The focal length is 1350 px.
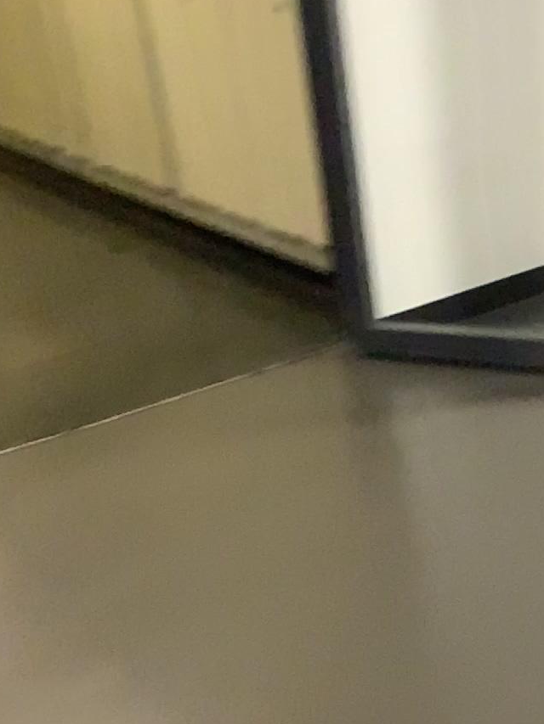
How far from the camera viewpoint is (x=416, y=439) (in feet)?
11.5

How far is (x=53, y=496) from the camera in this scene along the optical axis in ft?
11.5

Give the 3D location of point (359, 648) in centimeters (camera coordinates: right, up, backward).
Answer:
(17, -57, -262)

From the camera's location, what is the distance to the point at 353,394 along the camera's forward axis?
12.6 feet

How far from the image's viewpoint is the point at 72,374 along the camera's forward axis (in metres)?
4.33

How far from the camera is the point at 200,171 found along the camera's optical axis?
5.03 meters

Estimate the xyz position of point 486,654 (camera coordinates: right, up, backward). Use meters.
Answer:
(0.41, -0.56, -2.52)

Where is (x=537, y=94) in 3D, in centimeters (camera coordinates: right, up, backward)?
(81, 81, -410)

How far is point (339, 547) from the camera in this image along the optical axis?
9.88 ft

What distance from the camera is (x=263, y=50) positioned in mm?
4450

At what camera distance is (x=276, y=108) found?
14.6ft

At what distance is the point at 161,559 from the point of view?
309 cm
